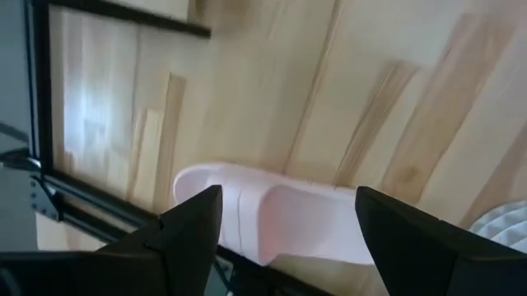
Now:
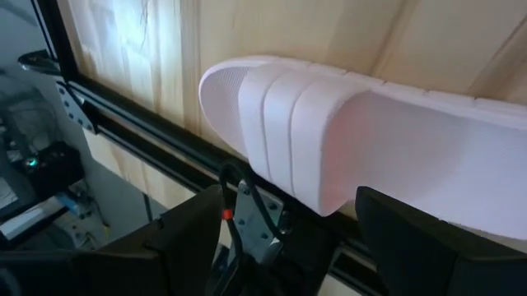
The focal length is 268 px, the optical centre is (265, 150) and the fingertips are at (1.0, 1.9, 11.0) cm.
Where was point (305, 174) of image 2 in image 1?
[249, 237]
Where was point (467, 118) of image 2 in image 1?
[331, 198]
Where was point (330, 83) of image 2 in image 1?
[259, 180]
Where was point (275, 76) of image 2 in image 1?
[228, 176]
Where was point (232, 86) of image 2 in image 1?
[201, 183]
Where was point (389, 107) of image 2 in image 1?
[292, 192]
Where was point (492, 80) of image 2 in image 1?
[342, 174]
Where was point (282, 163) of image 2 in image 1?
[234, 231]
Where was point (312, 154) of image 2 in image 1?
[252, 224]
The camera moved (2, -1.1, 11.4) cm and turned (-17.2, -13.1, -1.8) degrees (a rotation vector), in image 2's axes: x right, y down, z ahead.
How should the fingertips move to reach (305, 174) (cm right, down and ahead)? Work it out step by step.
Same point in image 1: (249, 237)
Lens distortion: small
Without the rotation = (249, 237) rotated by (17.2, 13.1, 1.8) degrees = (309, 154)
Disparity in y = 154 - 174 = -20 px
Pixels from centre = 154 - 150 = 4 px
Depth = (focal length * move down - pixels from centre * move ahead) / disparity = (268 * (-1.1) - 4 * 11.4) / (-20) = (-294.8 - 45.6) / (-20) = -340.4 / (-20) = 17.0 cm
Right of the camera = (x - centre x) * depth / focal length = (305 - 265) * 17.0 / 268 = 2.5 cm
Down from the camera = (y - centre y) * depth / focal length = (174 - 150) * 17.0 / 268 = 1.5 cm
From the fingertips = (right, down, depth) - fingertips = (2.5, 1.5, 17.0) - (1.0, 1.9, 11.0) = (1.5, -0.4, 6.0) cm
Would the fingertips close on that exact spot? no
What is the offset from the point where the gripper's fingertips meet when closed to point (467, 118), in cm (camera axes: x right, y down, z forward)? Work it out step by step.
Same point in image 1: (331, 198)
Lens distortion: small
Without the rotation = (331, 198) rotated by (17.2, 13.1, 1.8) degrees = (400, 120)
Disparity in x = 400 - 467 = -67 px
Pixels from centre = 400 - 265 = 135 px
Depth = (focal length * move right - pixels from centre * move ahead) / disparity = (268 * 2 - 135 * 11.4) / (-67) = (536 - 1539) / (-67) = -1003 / (-67) = 15.0 cm
Right of the camera ≈ 11.5 cm
Down from the camera ≈ -1.8 cm
From the fingertips = (right, down, depth) - fingertips = (11.5, -1.8, 15.0) - (1.0, 1.9, 11.0) = (10.5, -3.7, 4.0) cm
Would the fingertips close on that exact spot? no
